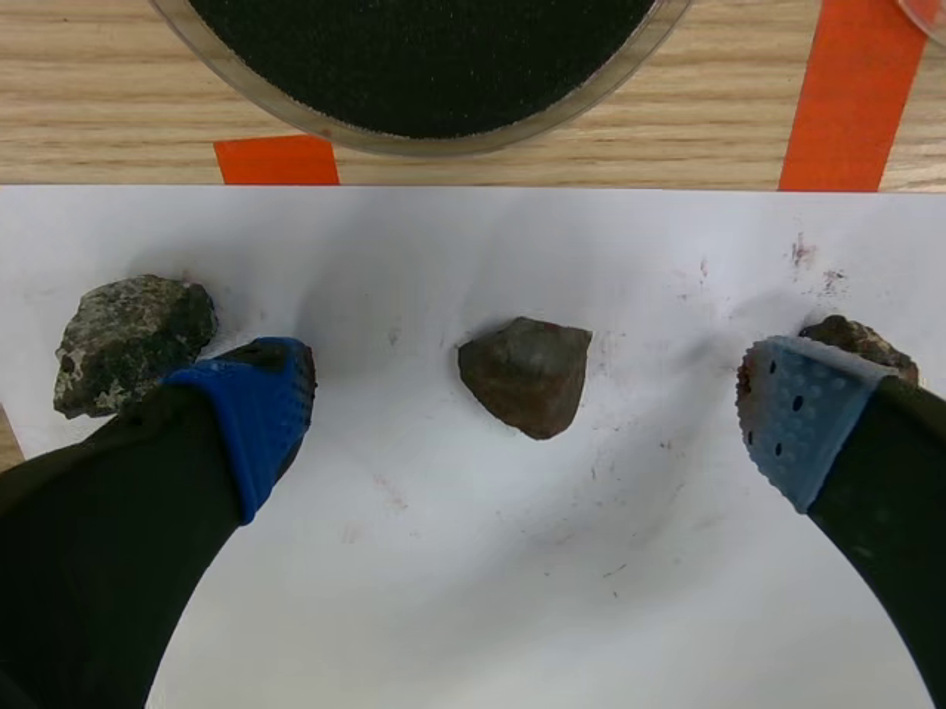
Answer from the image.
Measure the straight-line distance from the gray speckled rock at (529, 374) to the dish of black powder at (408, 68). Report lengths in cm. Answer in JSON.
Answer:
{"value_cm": 5.6}
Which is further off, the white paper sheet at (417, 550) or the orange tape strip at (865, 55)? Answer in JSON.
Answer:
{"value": "white paper sheet"}
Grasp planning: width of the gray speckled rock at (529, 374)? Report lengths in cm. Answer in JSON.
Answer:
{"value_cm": 2.5}
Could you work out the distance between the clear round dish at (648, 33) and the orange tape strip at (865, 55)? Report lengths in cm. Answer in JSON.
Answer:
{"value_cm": 3.8}
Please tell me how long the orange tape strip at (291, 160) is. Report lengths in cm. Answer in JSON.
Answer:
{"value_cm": 2.0}
